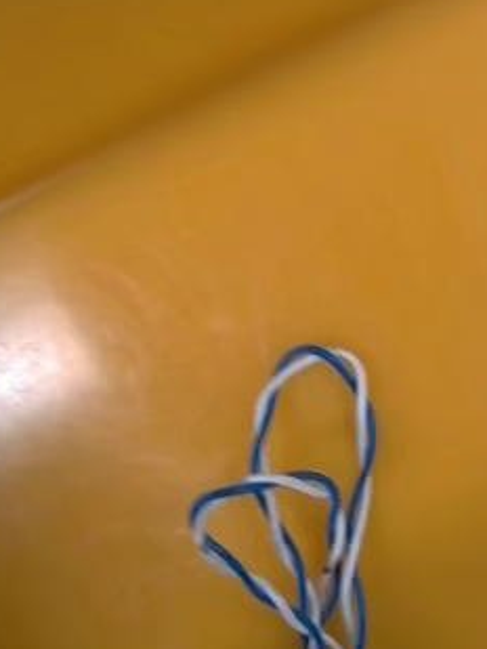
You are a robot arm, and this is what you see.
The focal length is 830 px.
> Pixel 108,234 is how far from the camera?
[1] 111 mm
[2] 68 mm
[1]
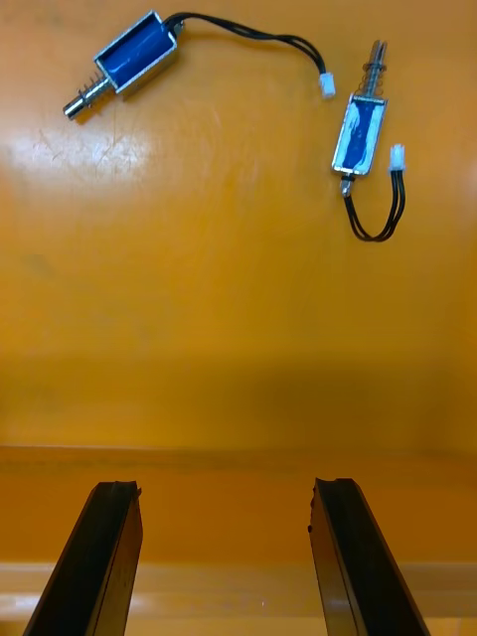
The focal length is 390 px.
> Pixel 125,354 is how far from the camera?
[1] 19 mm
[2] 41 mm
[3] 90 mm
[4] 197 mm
[4]
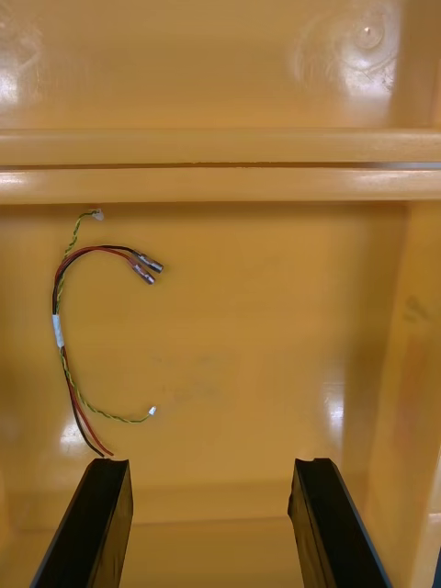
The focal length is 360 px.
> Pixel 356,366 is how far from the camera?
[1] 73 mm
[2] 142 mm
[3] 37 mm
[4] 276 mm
[4]
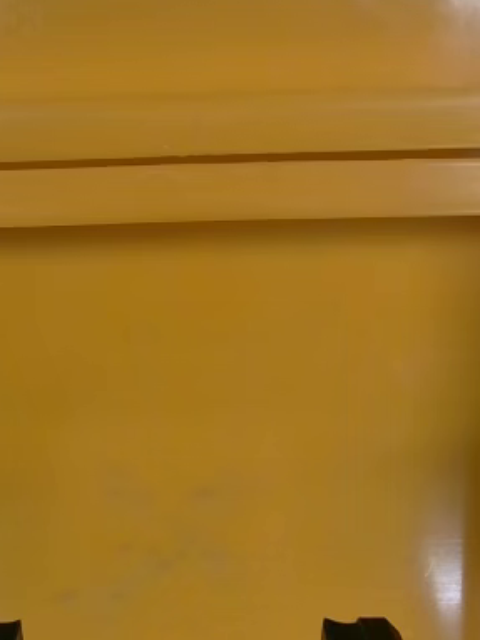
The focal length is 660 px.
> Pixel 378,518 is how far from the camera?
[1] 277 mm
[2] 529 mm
[1]
